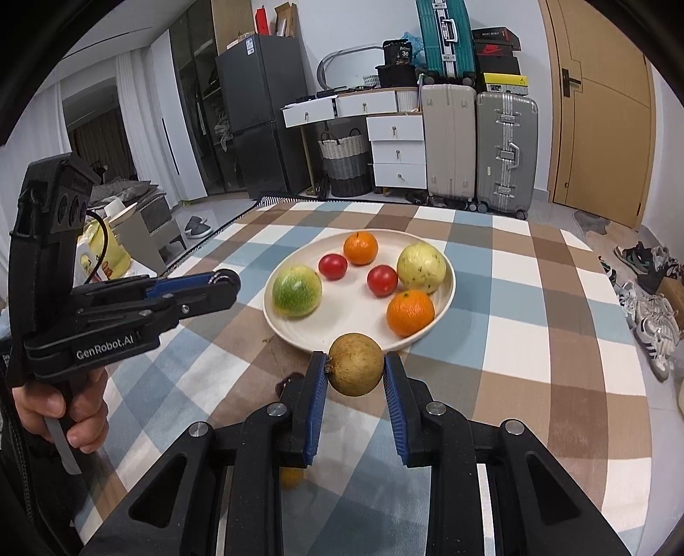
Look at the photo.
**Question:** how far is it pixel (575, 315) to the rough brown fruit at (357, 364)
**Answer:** Around 11.0 inches, point to point.

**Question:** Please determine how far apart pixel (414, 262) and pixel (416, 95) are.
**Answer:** About 66.9 inches, straight-line.

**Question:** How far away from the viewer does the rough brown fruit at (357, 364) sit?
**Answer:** It's about 4.6 inches away.

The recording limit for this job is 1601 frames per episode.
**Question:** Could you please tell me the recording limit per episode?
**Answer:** 1601 frames

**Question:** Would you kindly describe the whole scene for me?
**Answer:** A table with a checked cloth in blue, brown and white holds a plate of fruit, while a black gripper holds a round brown fruit in front of it. Another black gripper, held by a hand, reaches in from the left. Behind the table are suitcases, white drawers, a dark fridge and a wooden door.

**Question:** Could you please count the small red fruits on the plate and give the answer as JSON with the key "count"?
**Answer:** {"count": 2}

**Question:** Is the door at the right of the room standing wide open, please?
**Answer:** No, it is closed.

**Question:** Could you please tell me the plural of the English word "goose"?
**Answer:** Geese

